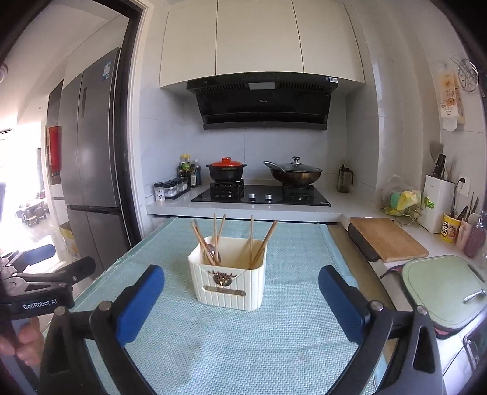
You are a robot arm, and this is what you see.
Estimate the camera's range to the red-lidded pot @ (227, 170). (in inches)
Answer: 42.3 inches
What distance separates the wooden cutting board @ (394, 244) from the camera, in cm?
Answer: 44.3 centimetres
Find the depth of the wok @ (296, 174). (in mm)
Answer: 951 millimetres
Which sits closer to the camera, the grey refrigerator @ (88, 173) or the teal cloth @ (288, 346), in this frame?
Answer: the teal cloth
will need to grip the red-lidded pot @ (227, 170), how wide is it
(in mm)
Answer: 202 millimetres
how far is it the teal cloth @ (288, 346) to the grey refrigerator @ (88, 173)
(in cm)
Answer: 137.3 centimetres
